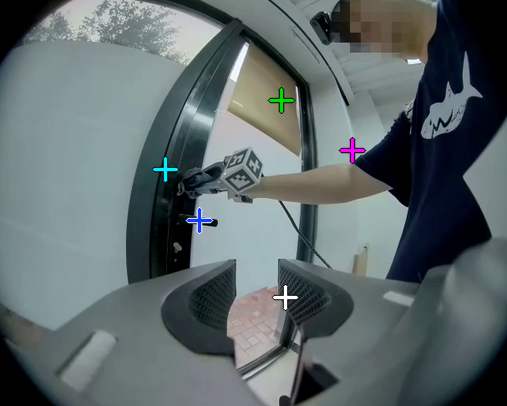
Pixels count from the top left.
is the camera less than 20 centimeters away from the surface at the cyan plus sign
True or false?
false
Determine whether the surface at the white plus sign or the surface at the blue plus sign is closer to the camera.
the surface at the white plus sign
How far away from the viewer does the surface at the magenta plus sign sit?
78.5 centimeters
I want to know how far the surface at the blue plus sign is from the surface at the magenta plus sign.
111.6 centimeters
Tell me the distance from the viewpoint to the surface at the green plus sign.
74.7 centimeters
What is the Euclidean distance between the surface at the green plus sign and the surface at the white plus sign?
106.2 centimeters
